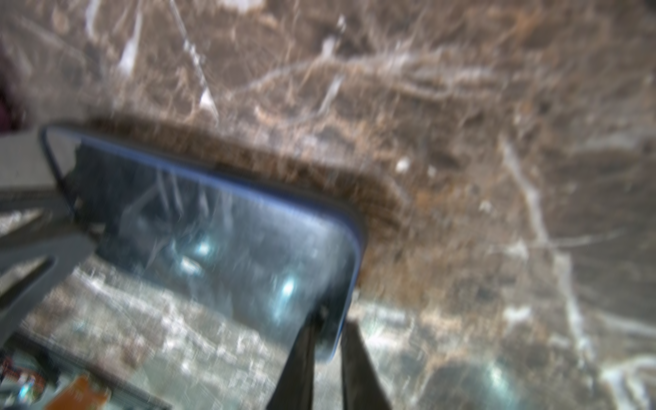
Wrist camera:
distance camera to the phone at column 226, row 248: 9.3 centimetres
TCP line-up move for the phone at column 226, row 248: left by 4.0 centimetres, then up by 3.0 centimetres
